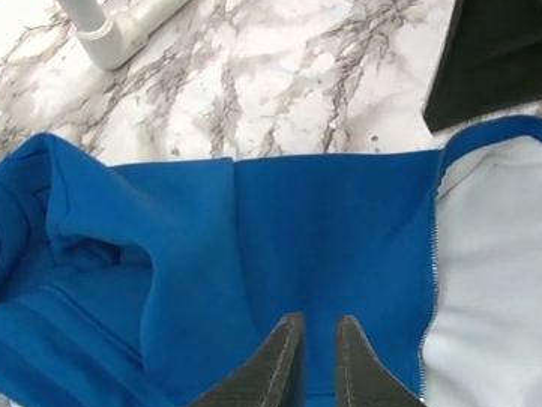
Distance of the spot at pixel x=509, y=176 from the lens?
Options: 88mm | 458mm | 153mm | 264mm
458mm
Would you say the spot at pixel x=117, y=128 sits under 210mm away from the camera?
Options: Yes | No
No
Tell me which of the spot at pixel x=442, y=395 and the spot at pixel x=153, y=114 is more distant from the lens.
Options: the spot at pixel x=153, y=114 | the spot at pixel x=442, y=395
the spot at pixel x=153, y=114
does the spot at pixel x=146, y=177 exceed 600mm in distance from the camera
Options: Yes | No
No
